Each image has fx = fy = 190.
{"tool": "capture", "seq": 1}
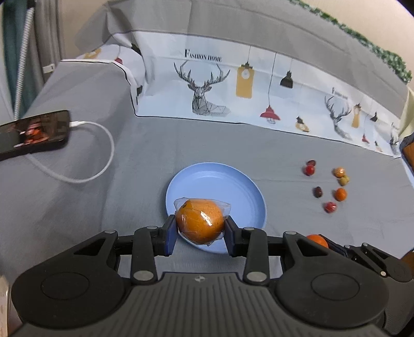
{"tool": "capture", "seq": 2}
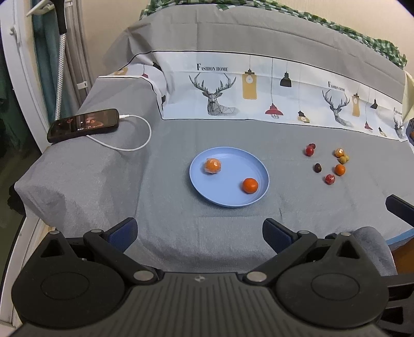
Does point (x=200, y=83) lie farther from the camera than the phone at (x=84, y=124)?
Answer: yes
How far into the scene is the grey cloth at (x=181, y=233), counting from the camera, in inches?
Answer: ~15.1in
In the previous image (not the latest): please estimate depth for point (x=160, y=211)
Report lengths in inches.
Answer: ~14.0in
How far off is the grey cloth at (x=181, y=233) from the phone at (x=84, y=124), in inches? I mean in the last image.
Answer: ~12.1in
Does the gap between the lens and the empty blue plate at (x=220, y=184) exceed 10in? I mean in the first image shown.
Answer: yes
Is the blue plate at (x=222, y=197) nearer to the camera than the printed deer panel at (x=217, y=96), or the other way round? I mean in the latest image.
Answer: the blue plate
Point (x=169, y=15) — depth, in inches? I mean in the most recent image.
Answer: ~23.1in
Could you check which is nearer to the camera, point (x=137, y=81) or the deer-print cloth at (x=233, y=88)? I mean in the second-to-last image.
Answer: point (x=137, y=81)
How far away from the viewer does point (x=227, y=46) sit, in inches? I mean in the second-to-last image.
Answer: ~21.6in
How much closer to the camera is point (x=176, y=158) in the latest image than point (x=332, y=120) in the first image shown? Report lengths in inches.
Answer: 6.2in
